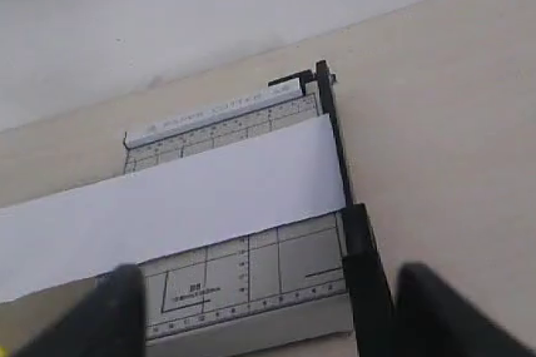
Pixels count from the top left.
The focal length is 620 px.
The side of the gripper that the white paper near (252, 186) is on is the left.
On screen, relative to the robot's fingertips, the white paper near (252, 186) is higher.
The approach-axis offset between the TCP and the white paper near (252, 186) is 30 centimeters.
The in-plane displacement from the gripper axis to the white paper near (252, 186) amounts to 1 centimeter left and 11 centimeters down.
